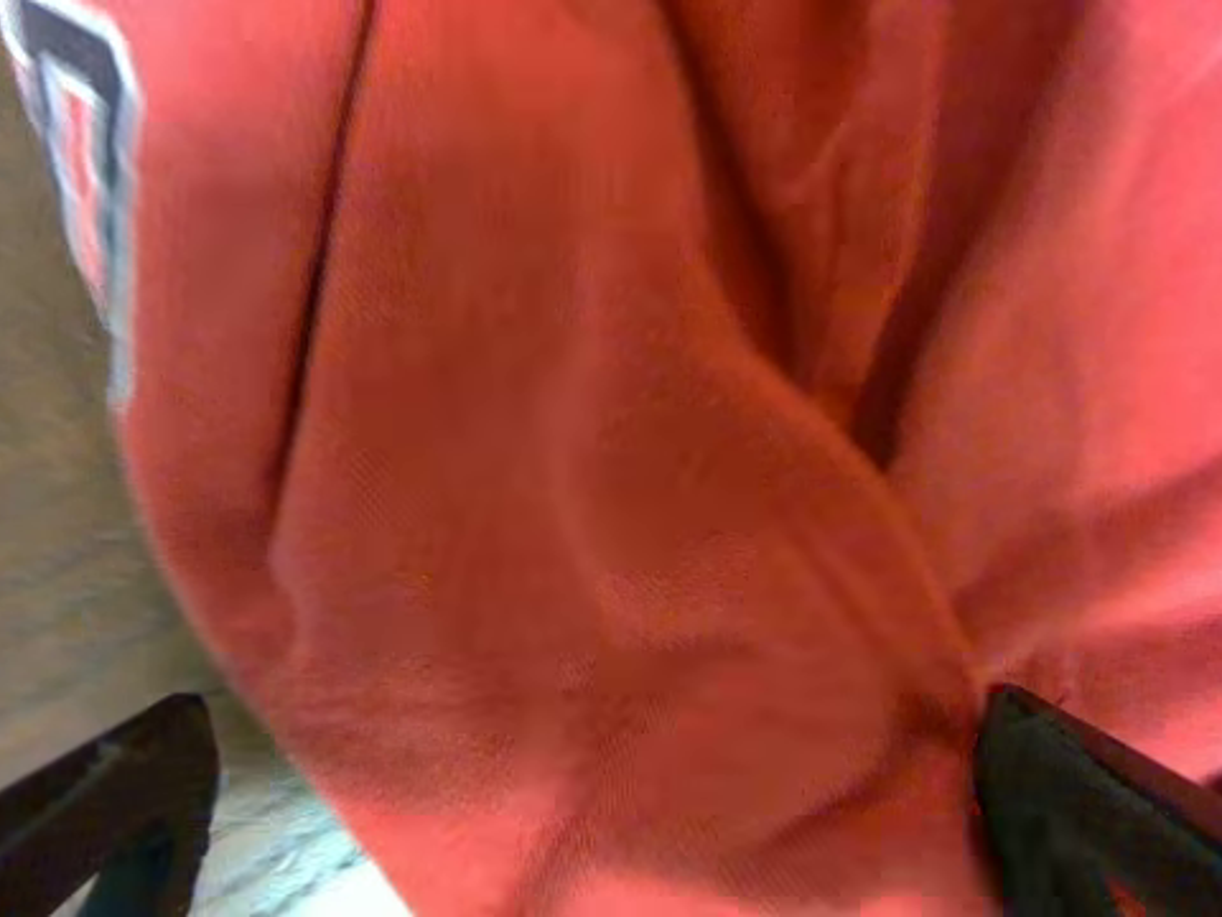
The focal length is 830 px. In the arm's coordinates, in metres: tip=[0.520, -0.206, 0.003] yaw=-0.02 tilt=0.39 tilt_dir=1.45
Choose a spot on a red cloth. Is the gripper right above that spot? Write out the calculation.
Red cloth: pixel (818, 390)
Going straight down, the gripper lands at: (586, 758)
Error right in the picture ≈ 0.027 m
Error up in the picture ≈ 0.043 m
Picture right, in the arm's axes = (cos(yaw), sin(yaw)) = (cos(-0.02), sin(-0.02)) = (1.000, -0.020)
Picture up, in the arm's axes = (-sin(yaw), cos(yaw)) = (0.020, 1.000)
Move = error right · picture right + error up · picture up = 0.027 · (1.000, -0.020) + 0.043 · (0.020, 1.000) = (0.028, 0.042) m
Goal = tip + move = (0.520, -0.206) + (0.028, 0.042) = (0.548, -0.164) m
Length of the move = √(0.028² + 0.042²) = 0.050 m
Lined up (within 0.02 m)? 0.050 ≥ 0.02, so no
